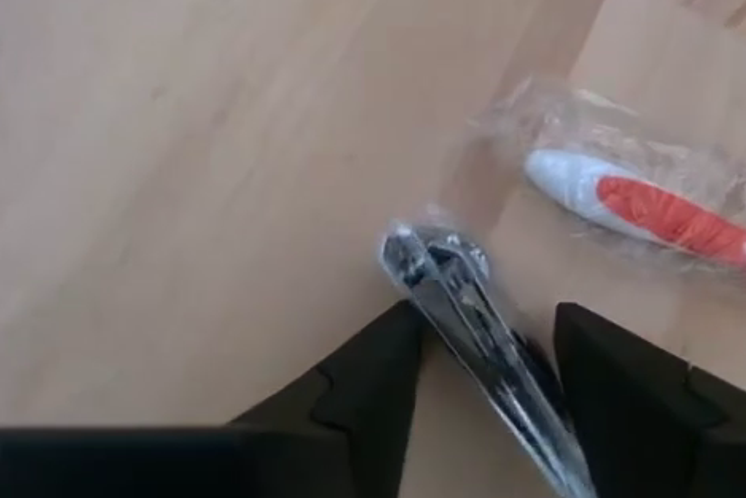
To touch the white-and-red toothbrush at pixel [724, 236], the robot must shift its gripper five centimetres to the right, two centimetres up and zero centimetres back.
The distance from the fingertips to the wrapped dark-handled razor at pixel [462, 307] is two centimetres.
